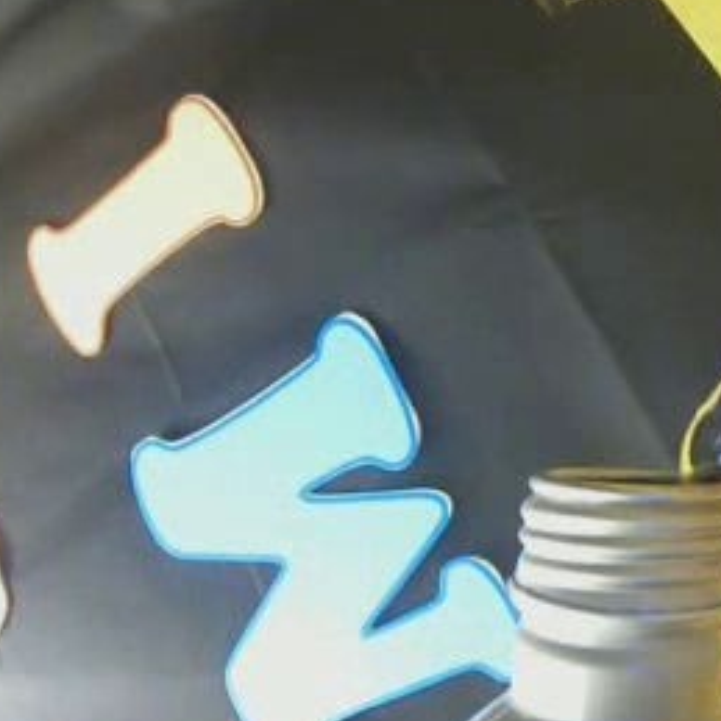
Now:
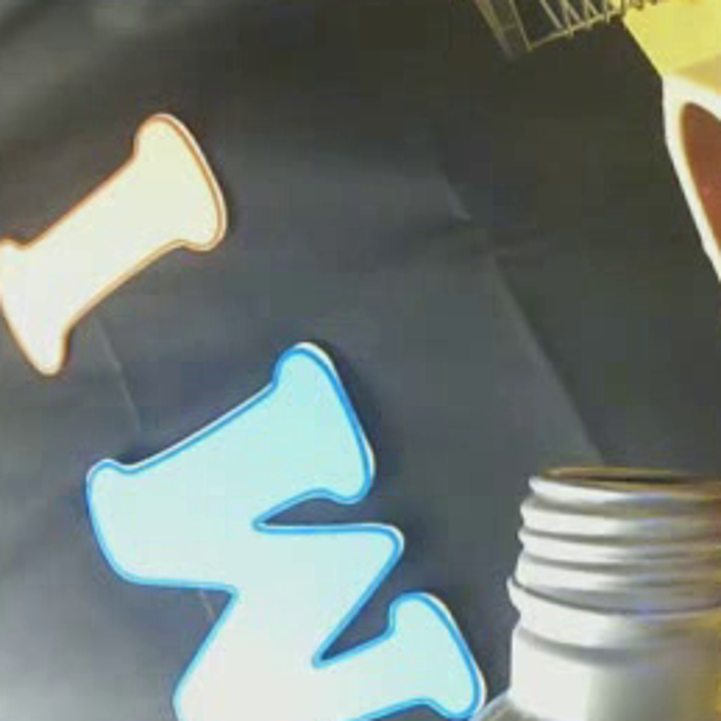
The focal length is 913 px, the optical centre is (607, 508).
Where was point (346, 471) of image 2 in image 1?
[392, 438]
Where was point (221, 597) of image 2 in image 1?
[269, 569]
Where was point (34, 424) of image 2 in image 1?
[76, 406]
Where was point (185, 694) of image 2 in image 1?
[234, 670]
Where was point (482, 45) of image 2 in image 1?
[515, 10]
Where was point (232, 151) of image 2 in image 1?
[265, 129]
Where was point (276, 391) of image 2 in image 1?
[320, 361]
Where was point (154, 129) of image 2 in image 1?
[186, 110]
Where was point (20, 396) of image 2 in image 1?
[61, 379]
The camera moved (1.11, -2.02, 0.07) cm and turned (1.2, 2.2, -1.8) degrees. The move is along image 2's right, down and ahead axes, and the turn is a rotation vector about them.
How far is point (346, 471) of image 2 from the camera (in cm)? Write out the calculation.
Same point in image 1: (392, 438)
Lens distortion: too large to triangulate
Depth ≈ 70.3 cm
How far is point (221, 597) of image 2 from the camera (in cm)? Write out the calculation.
Same point in image 1: (269, 569)
Lens distortion: too large to triangulate
Depth ≈ 73.6 cm
